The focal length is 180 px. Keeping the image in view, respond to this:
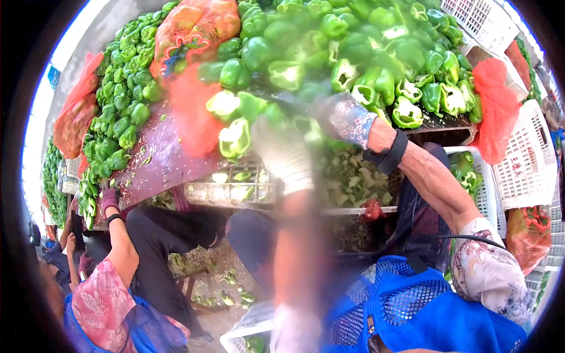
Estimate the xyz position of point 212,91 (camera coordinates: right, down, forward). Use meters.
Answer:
(-0.230, -0.243, 0.403)

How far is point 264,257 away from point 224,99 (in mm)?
390

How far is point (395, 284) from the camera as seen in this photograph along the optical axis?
0.289m

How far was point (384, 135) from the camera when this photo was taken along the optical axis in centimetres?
25.2

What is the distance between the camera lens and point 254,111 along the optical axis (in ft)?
1.189

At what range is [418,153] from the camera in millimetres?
237

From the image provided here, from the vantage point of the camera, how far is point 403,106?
0.353 m

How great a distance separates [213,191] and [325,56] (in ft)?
1.579

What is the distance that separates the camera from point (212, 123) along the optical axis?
0.394 m

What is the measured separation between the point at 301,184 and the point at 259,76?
357 millimetres

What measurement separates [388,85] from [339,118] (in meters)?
0.202

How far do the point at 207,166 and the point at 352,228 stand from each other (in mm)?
572

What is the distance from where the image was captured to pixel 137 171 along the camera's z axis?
18.39 inches

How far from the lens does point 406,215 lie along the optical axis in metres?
0.374

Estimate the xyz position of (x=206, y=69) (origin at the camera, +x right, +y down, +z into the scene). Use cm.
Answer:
(-26.4, -32.6, 39.8)

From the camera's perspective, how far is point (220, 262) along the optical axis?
729 millimetres

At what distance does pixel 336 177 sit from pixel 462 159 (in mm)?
481

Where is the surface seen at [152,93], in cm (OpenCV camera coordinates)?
(-57.6, -35.0, 47.5)
